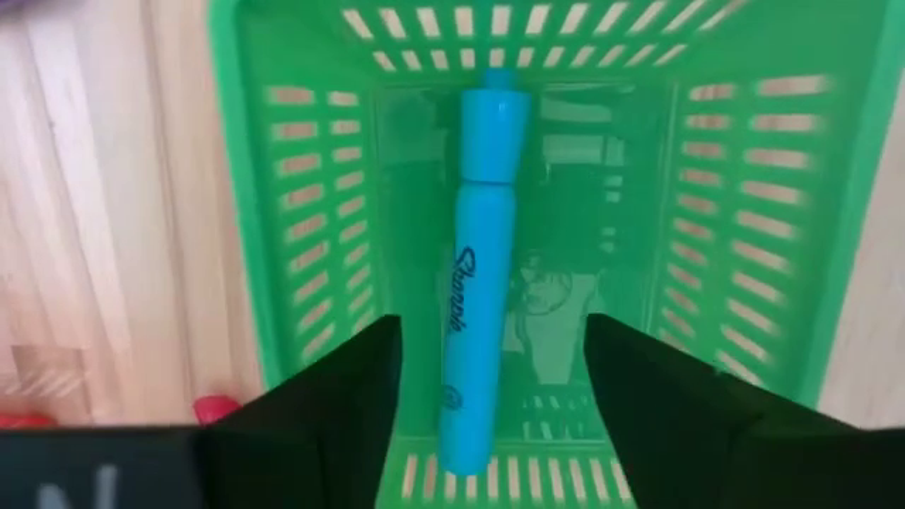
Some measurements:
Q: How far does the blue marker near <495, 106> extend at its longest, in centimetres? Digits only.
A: 12.3
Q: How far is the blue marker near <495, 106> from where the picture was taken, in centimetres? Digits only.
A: 11.5
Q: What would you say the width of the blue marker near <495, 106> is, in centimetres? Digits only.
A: 1.6
